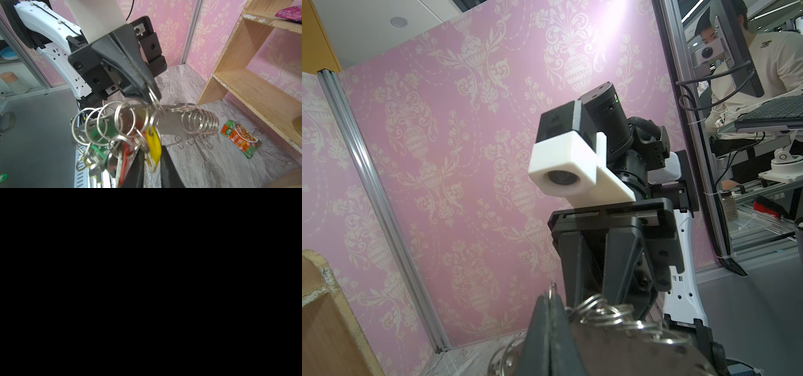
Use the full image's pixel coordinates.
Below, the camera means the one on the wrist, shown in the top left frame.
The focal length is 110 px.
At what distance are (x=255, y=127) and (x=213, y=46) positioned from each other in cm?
50.6

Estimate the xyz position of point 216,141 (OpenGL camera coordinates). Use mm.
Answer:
(298, -213, -486)

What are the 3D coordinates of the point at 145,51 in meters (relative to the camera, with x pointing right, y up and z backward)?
(-0.008, 0.048, -0.136)

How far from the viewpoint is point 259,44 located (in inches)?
17.45

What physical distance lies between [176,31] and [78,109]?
0.796m

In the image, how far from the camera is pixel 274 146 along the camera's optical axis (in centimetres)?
48.3

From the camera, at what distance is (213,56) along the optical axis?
729mm

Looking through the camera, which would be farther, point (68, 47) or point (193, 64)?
point (193, 64)

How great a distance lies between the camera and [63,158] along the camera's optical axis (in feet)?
1.324

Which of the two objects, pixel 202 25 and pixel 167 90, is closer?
pixel 167 90

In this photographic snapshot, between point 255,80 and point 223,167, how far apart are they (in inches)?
14.52

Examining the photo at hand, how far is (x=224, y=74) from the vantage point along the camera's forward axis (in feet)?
1.544

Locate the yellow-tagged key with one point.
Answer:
[153, 146]

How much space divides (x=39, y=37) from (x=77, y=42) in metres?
0.188

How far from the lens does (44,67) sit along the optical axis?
23.18 inches

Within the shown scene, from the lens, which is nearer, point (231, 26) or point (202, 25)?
point (231, 26)

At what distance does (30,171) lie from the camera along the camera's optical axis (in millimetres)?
373

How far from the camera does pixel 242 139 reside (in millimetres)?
481
